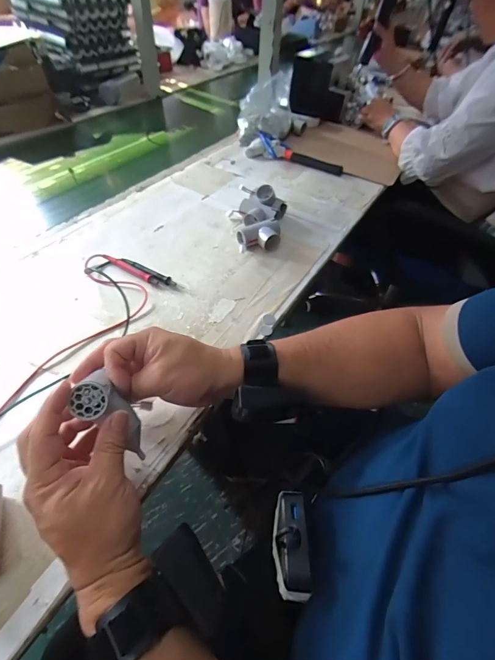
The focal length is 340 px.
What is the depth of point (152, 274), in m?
0.541
